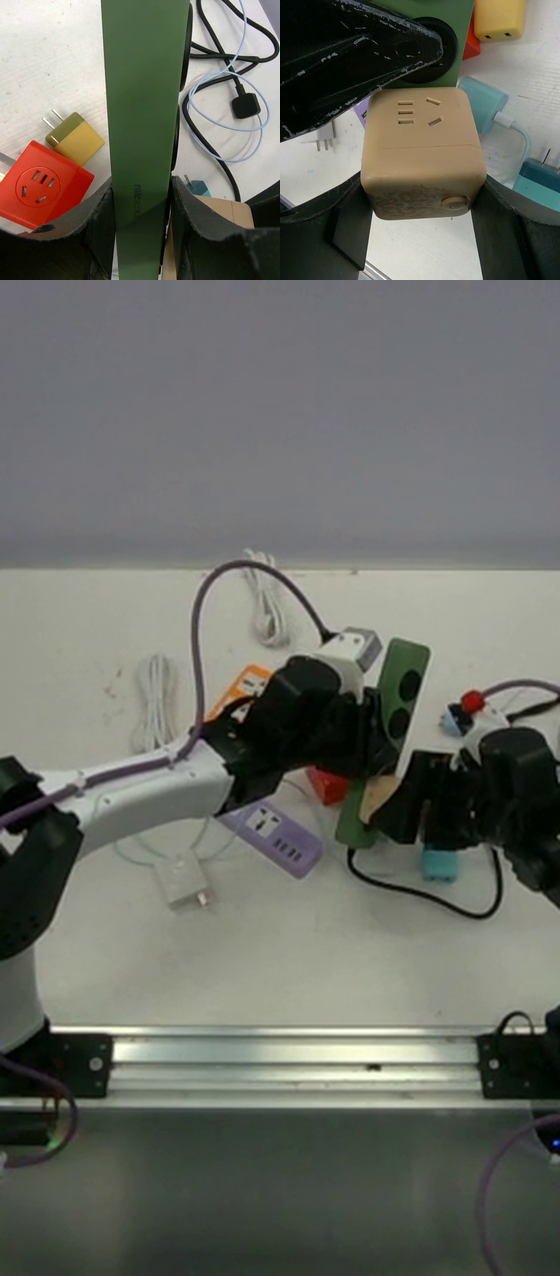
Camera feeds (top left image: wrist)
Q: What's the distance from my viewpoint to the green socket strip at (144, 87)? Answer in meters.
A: 0.088
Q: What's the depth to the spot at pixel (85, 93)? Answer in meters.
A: 0.268
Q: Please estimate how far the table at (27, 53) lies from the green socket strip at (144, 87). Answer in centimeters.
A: 21.5
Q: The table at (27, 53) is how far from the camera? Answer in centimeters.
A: 25.1
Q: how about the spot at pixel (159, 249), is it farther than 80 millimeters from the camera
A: yes
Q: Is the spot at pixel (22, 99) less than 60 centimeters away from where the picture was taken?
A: yes
